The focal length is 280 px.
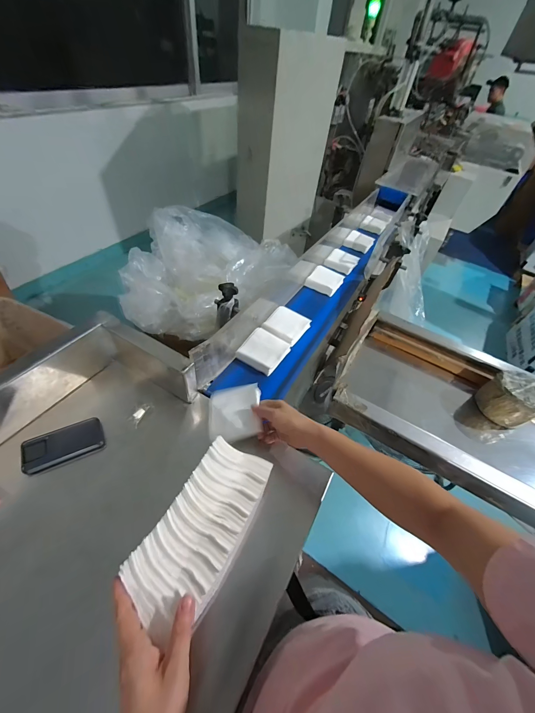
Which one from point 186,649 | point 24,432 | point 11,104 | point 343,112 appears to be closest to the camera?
point 186,649

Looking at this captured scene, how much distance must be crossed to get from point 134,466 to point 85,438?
0.094 m

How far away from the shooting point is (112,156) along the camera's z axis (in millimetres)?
2092

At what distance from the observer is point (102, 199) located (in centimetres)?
216.4

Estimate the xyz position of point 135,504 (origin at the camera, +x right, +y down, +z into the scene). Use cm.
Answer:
(-21.7, 24.2, 45.4)

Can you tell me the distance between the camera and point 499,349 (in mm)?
2190

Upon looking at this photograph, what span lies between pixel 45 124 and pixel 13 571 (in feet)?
8.191

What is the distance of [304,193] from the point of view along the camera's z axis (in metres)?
1.579

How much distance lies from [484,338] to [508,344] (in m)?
0.166

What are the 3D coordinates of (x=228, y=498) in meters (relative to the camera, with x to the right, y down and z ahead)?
(-0.050, 0.185, 0.361)

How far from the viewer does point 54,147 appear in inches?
72.92

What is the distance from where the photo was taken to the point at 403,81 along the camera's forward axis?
1239mm

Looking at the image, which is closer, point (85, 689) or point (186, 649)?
point (186, 649)

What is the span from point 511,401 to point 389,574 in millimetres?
1022

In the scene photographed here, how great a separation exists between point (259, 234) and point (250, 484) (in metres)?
1.604

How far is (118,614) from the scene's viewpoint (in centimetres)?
27.1

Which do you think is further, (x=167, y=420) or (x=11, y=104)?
(x=11, y=104)

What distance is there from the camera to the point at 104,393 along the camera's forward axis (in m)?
0.550

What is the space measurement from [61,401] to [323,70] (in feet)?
5.271

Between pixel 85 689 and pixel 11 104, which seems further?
pixel 11 104

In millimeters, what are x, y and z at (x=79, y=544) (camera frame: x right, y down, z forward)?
(-262, 262, 386)

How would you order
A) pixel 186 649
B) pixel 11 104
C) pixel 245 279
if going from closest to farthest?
pixel 186 649 < pixel 245 279 < pixel 11 104

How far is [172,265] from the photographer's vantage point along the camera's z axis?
1168 millimetres
